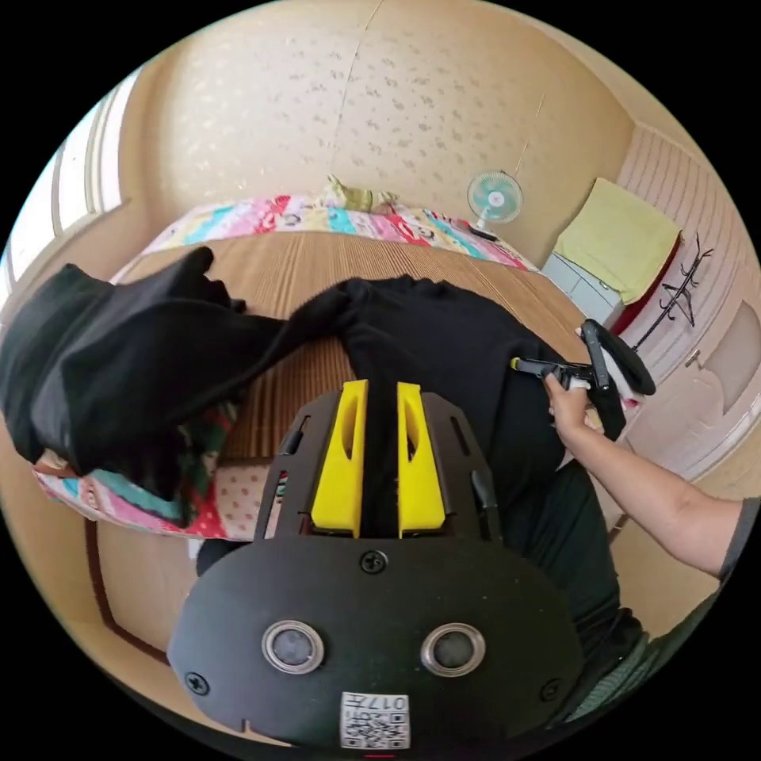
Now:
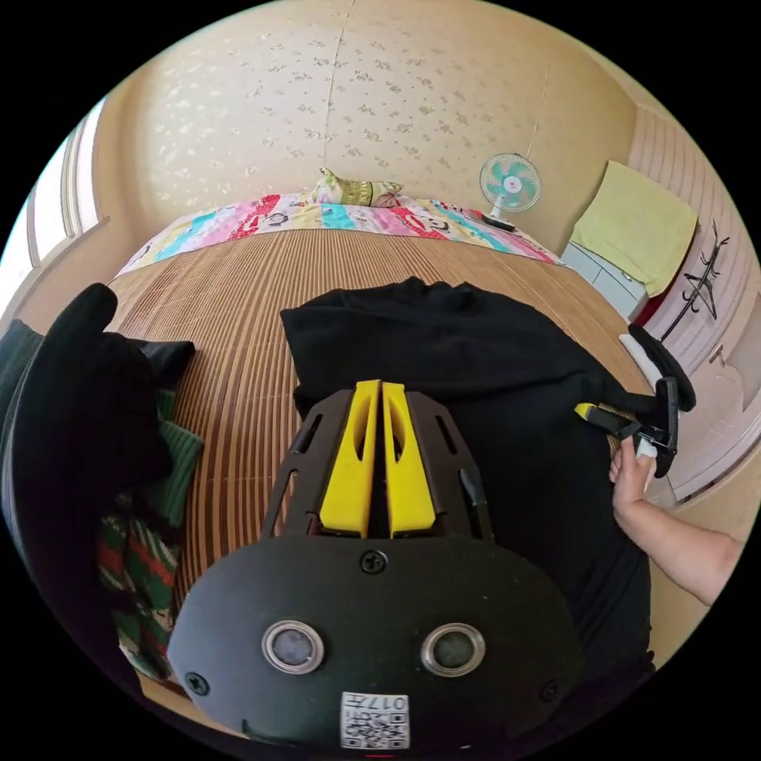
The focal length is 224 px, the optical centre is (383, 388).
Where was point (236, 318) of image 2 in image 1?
[271, 292]
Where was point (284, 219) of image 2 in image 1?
[298, 220]
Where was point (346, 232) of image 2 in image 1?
[348, 236]
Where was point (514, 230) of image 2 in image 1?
[496, 240]
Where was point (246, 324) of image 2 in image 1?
[279, 296]
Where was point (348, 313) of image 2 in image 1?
[350, 293]
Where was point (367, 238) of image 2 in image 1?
[365, 242]
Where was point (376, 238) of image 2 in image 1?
[372, 243]
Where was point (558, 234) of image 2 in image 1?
[540, 245]
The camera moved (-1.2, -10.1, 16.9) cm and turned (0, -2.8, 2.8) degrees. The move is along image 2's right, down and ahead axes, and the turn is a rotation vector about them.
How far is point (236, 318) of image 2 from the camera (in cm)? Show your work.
Same point in image 1: (271, 292)
Lens distortion: too large to triangulate
Depth by eye ≈ 31.5 cm
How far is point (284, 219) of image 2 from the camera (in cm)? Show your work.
Same point in image 1: (298, 220)
Lens distortion: too large to triangulate
Depth by eye ≈ 66.9 cm
